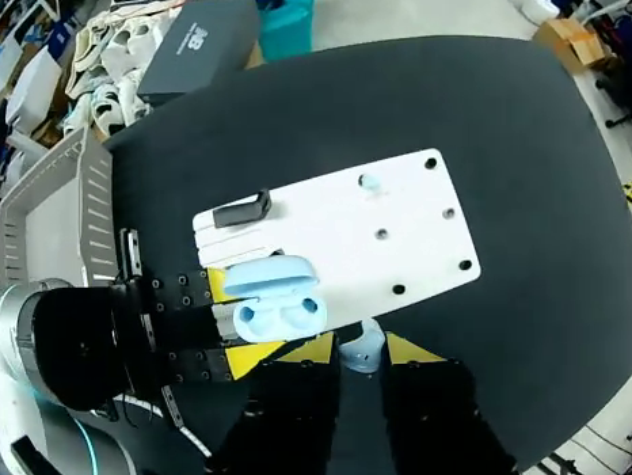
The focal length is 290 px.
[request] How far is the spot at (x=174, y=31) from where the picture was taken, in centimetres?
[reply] 51.4 cm
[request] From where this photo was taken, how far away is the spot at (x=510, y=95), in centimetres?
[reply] 31.4 cm
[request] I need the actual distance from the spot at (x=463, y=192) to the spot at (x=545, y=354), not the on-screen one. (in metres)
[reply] 0.254 m
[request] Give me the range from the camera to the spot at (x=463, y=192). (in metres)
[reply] 0.301 m
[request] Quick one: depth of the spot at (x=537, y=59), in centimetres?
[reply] 32.1 cm
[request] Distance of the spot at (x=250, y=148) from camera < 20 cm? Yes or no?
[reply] no
